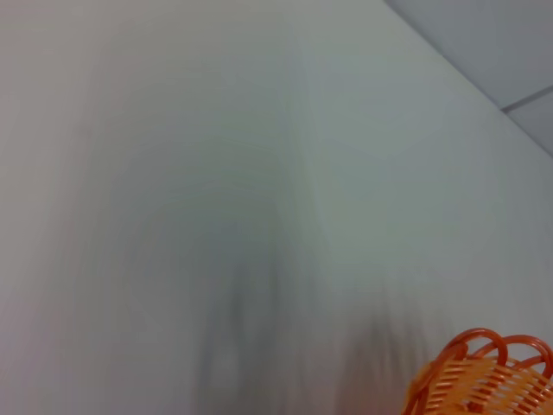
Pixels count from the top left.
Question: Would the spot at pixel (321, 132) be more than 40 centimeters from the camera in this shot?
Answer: no

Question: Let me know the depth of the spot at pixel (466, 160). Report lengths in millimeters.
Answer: 415

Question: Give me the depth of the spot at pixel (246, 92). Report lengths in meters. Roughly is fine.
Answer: 0.25

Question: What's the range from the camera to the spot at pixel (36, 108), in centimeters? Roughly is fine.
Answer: 18

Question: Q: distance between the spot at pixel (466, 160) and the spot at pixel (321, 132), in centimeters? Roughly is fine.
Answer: 18

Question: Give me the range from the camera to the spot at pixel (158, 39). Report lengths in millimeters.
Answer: 226

